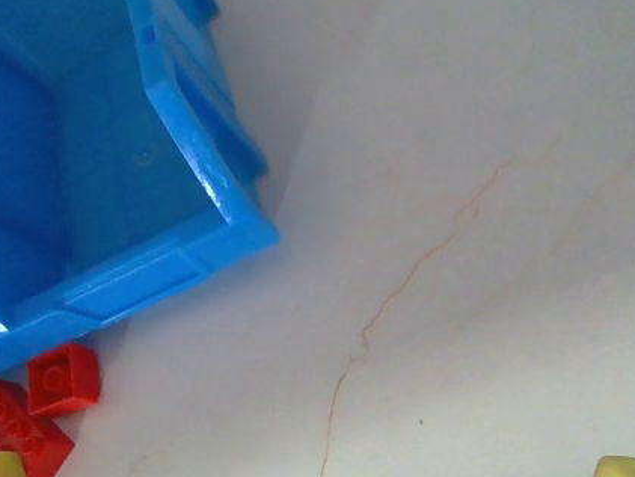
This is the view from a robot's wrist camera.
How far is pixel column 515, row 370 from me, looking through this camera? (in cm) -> Roughly 25.3 centimeters.
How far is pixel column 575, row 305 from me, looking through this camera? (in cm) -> Roughly 25.5 centimeters.
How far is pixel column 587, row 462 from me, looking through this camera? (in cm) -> Roughly 23.0 centimeters.
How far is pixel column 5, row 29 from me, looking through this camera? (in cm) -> Roughly 39.0 centimeters.
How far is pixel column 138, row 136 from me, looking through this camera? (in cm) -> Roughly 38.3 centimeters.
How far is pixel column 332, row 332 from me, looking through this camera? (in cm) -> Roughly 28.9 centimeters.
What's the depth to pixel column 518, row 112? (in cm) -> Roughly 29.9 centimeters.
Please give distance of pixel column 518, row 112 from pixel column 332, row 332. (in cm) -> Roughly 14.2 centimeters.
